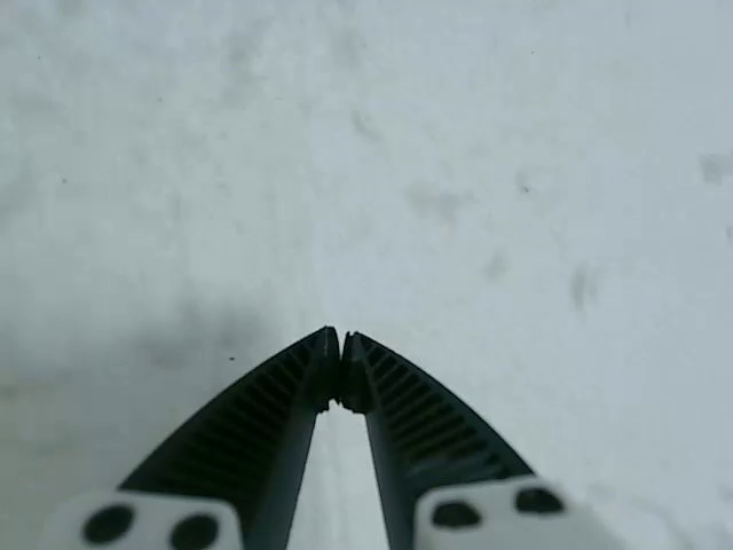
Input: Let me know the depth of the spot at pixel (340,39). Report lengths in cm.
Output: 15.0 centimetres.
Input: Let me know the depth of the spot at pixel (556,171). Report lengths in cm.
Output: 16.8 centimetres.
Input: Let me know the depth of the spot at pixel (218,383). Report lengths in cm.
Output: 12.7 centimetres.
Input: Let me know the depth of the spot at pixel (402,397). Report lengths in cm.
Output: 10.1 centimetres.
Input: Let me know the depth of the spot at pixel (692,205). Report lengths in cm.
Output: 18.4 centimetres.
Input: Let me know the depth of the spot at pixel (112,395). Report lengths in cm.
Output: 11.9 centimetres.
